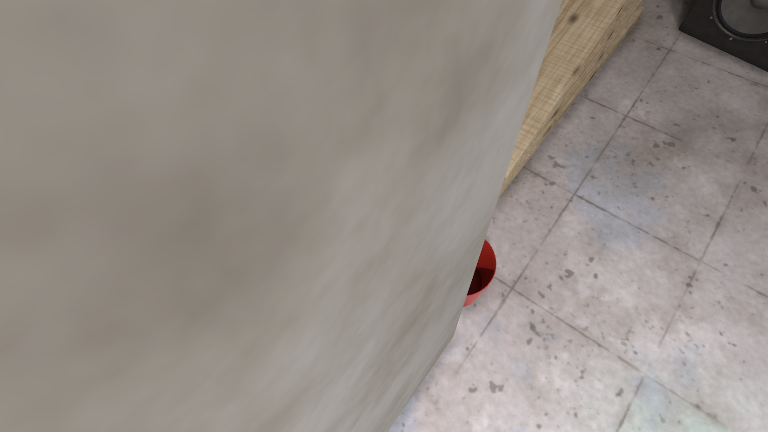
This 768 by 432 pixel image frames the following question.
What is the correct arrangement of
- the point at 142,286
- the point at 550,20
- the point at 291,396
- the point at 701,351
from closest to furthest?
the point at 142,286 → the point at 291,396 → the point at 550,20 → the point at 701,351

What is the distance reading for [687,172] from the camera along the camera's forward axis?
4.630ft

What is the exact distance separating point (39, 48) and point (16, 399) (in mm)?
81

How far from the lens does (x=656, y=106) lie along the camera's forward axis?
1.54 meters

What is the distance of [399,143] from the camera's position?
0.641 ft

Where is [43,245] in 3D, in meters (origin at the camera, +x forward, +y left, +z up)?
(0.083, 0.066, -0.006)

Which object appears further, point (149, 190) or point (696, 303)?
point (696, 303)

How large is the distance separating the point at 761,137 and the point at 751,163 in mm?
125

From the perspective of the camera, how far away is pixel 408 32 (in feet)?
0.49

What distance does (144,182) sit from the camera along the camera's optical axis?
0.09m

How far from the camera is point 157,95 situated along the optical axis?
0.09 m

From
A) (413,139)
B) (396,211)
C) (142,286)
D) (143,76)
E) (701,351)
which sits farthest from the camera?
(701,351)

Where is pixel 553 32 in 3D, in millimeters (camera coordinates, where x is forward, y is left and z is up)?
(1317, -523, 566)

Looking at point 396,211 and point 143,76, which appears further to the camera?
point 396,211

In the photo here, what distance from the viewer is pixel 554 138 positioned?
1514mm

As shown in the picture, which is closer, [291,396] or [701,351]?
[291,396]

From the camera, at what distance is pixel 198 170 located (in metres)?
0.10

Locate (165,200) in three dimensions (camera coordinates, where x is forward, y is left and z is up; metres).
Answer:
(0.102, 0.052, 0.004)

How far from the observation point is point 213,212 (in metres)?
0.12

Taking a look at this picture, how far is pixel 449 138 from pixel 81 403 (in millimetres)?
204

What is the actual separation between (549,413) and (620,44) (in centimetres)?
142.7

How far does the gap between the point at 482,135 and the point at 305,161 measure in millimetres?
195

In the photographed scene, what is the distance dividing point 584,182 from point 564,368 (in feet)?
2.01
